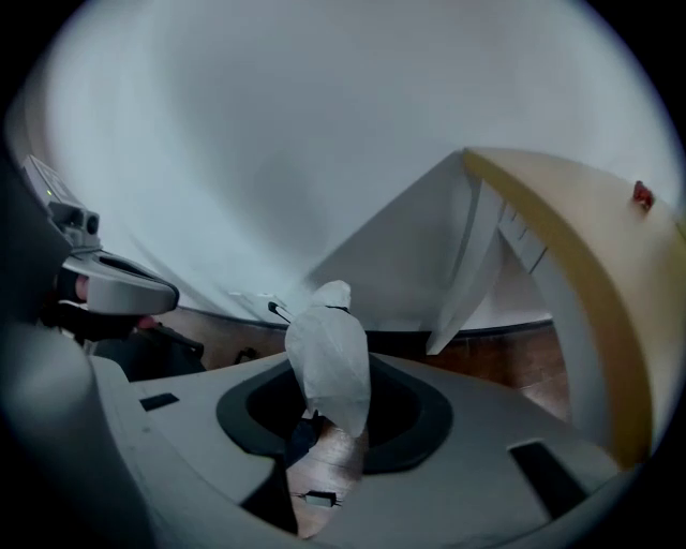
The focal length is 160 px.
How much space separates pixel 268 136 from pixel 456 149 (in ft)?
0.838

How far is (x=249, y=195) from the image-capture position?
0.847ft

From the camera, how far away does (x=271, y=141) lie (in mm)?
182

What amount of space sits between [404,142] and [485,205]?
0.124 metres

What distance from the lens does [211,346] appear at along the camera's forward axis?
0.892 meters

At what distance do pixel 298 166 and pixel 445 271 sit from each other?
0.351 metres

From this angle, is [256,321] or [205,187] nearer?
[205,187]

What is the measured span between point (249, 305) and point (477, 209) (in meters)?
0.838

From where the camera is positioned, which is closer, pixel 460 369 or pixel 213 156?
pixel 213 156

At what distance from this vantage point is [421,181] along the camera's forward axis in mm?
197

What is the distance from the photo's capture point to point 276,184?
237 millimetres

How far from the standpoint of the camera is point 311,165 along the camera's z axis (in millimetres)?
207

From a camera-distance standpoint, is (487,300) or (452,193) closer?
(452,193)

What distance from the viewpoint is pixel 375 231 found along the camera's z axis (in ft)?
0.916

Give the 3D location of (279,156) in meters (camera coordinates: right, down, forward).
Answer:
(-0.096, -0.173, 0.200)

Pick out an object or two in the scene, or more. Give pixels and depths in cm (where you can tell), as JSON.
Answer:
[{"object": "white table leg", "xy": [472, 269], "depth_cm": 20.4}, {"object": "tissue", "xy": [330, 355]}]

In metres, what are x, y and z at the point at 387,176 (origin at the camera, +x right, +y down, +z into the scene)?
(0.062, -0.135, 0.202)

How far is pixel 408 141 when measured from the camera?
16.0cm
